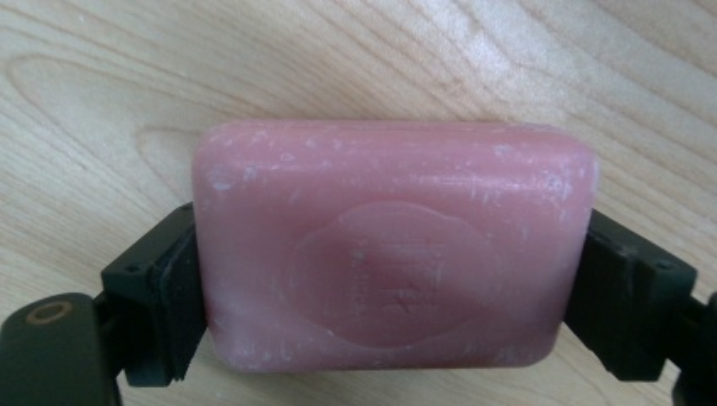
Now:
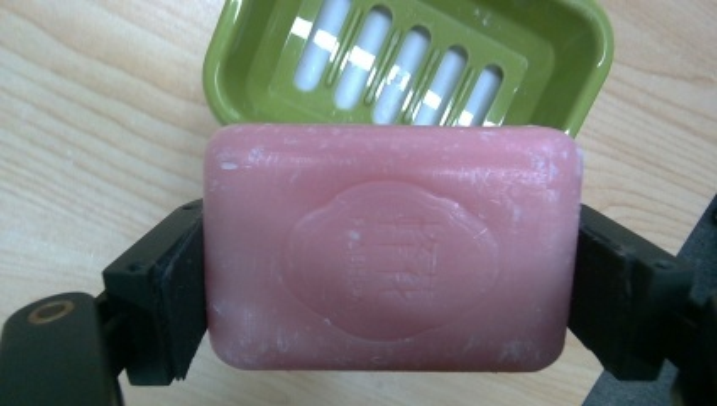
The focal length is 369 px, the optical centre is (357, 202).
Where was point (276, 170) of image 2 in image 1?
moved
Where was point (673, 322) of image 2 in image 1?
on the gripper
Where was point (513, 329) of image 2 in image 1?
moved
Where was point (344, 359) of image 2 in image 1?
moved
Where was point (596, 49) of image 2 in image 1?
out of view
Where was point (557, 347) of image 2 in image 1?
on the gripper
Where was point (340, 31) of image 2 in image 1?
out of view
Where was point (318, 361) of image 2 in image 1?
moved
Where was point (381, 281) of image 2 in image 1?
moved
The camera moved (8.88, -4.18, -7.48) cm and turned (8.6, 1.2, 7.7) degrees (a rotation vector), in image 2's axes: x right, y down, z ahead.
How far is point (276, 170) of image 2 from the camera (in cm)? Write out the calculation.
Same point in image 1: it moved, so can't triangulate
Estimated depth: about 6.5 cm
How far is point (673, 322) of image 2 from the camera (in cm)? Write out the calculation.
Same point in image 1: it moves with the camera, so can't triangulate
Estimated depth: about 6.2 cm
